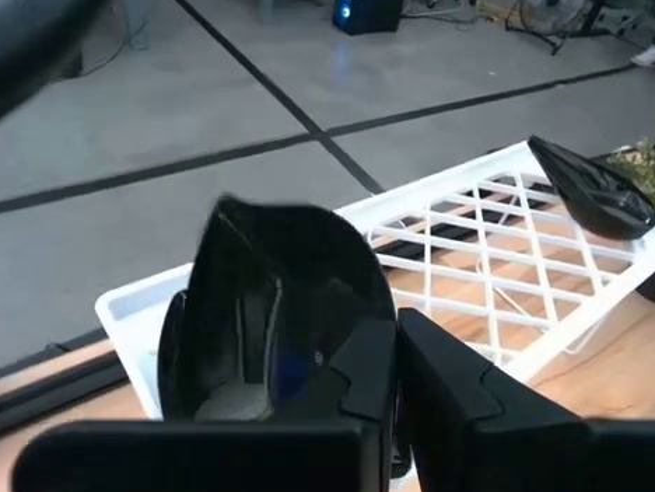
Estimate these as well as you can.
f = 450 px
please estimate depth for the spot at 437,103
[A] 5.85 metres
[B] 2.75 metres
B
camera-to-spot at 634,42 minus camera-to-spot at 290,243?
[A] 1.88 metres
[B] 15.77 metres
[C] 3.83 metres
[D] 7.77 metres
C
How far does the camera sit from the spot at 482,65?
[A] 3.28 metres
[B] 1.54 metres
A
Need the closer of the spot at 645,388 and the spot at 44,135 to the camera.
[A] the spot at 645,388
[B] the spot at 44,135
A
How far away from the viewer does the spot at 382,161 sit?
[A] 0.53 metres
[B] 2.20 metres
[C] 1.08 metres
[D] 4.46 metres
B
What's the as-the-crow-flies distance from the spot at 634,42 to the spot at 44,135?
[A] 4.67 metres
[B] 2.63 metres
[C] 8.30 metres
A
